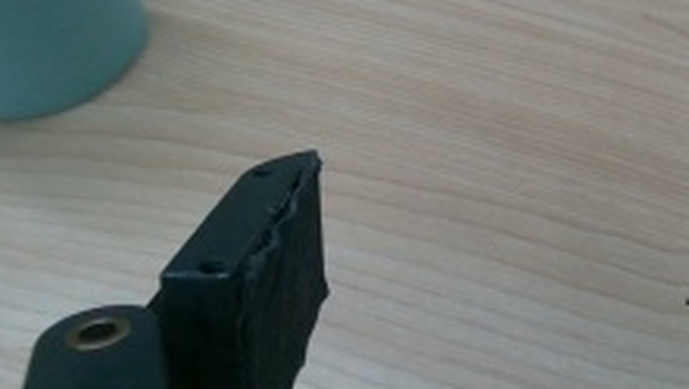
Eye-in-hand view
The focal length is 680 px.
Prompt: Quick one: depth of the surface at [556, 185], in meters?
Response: 0.194

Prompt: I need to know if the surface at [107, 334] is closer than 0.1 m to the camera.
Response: Yes.

